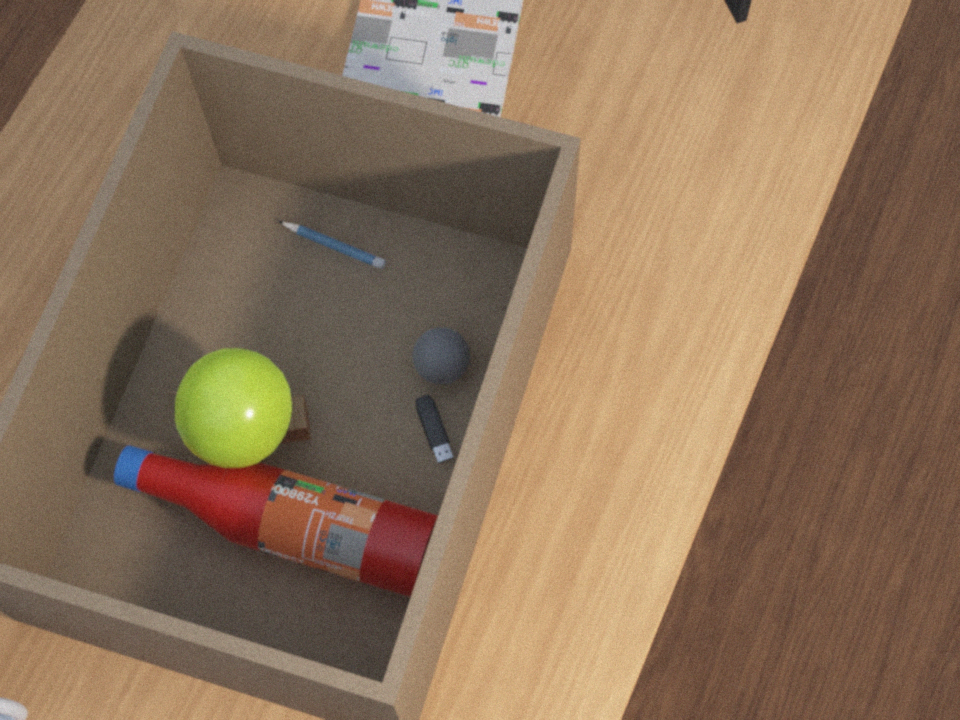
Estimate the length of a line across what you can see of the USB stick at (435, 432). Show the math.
Real size ≈ 5.1 cm
Edge pixels: (422, 397), (445, 460)
Apparent size = √((445 - 422)² + (460 - 397)²) = 67 px
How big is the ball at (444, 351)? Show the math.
Real size ≈ 4.1 cm
Edge pixels: (421, 376), (460, 336)
Apparent size = √((460 - 421)² + (376 - 336)²) = 56 px
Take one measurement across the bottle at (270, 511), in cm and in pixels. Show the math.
Real size ≈ 5.8 cm
Edge pixels: (259, 550), (283, 469)
Apparent size = √((283 - 259)² + (550 - 469)²) = 84 px
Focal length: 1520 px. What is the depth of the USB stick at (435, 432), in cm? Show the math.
Depth = focal length · real size / apparent size = 1520 · 5.1 / 67 = 115.7 cm
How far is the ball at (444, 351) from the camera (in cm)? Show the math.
Depth = focal length · real size / apparent size = 1520 · 4.1 / 56 = 111.3 cm
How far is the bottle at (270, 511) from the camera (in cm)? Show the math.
Depth = focal length · real size / apparent size = 1520 · 5.8 / 84 = 105.0 cm
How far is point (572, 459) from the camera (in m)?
1.13
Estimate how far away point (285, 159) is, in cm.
118.1
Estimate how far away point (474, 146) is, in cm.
107.1
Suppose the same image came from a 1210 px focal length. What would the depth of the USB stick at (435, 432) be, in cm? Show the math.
Depth = focal length · real size / apparent size = 1210 · 5.1 / 67 = 92.1 cm
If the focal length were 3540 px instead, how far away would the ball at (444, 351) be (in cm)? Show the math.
Depth = focal length · real size / apparent size = 3540 · 4.1 / 56 = 259.2 cm
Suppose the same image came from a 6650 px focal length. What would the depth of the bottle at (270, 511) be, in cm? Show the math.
Depth = focal length · real size / apparent size = 6650 · 5.8 / 84 = 459.2 cm
